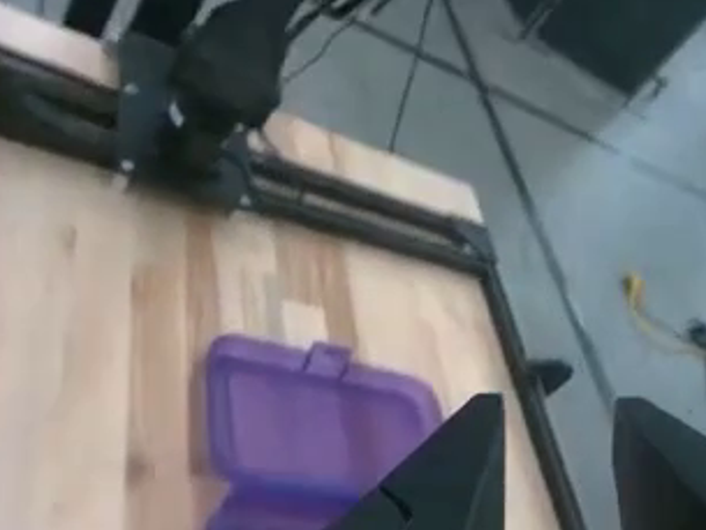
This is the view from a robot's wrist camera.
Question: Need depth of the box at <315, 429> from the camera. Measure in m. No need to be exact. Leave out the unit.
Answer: 0.63

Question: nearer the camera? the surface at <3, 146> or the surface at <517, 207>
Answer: surface at <3, 146>

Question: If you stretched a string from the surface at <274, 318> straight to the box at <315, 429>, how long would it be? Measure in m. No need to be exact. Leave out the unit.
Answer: 0.11

